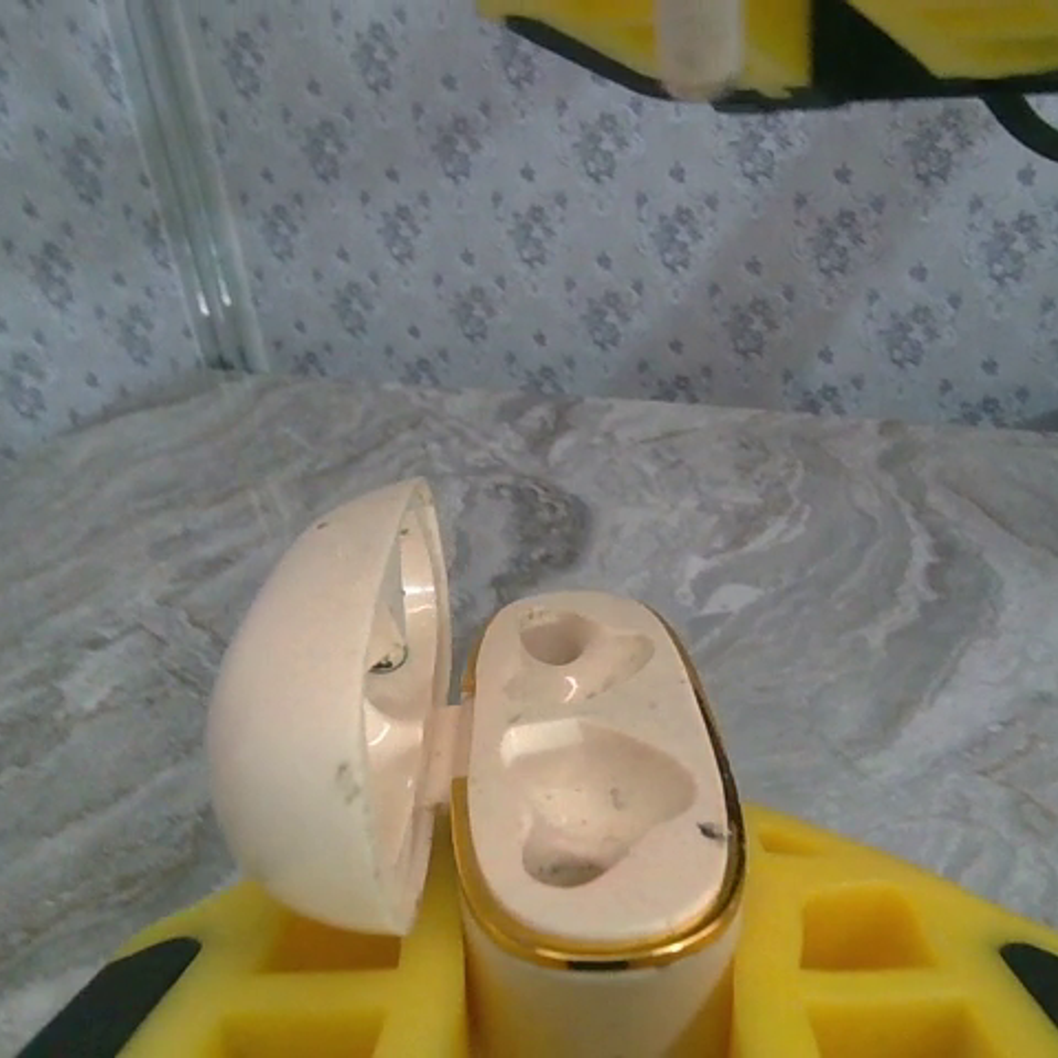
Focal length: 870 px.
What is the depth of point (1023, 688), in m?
0.356
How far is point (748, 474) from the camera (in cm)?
52.6
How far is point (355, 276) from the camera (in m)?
0.744
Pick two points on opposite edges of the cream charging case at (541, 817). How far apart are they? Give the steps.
Real size ≈ 4.1 cm
Edges: (232, 643), (738, 928)
Size in the image = √((738 - 232)² + (928 - 643)²) = 581 px
